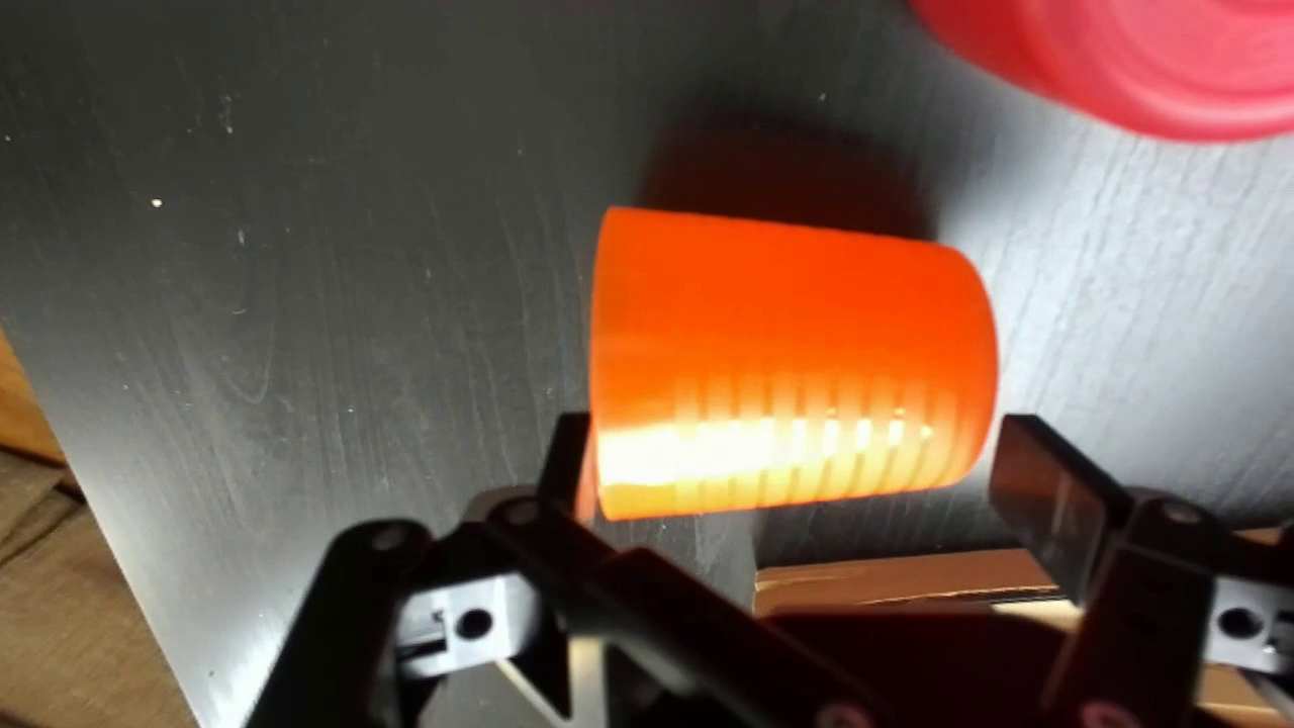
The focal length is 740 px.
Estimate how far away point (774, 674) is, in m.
0.07
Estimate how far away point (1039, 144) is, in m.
0.18
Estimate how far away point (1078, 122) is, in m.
0.17
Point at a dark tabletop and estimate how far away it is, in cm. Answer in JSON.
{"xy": [334, 302], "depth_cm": 24.4}
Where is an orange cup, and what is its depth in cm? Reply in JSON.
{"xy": [794, 345], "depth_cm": 14.3}
